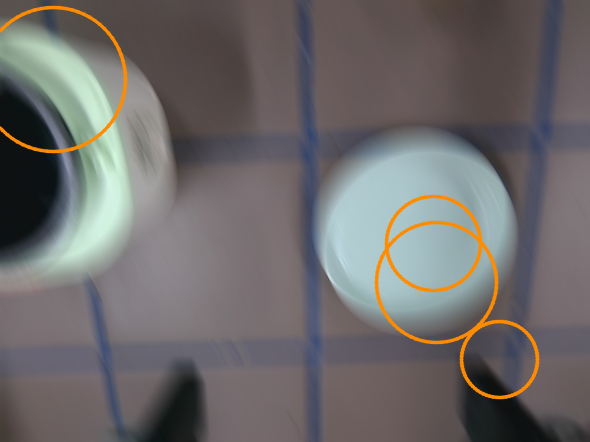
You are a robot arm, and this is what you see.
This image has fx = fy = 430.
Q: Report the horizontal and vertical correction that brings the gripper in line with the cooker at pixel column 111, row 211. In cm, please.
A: 13.8 cm to the left, 5.3 cm up.
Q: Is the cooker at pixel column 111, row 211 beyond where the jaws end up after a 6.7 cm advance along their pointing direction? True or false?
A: True.
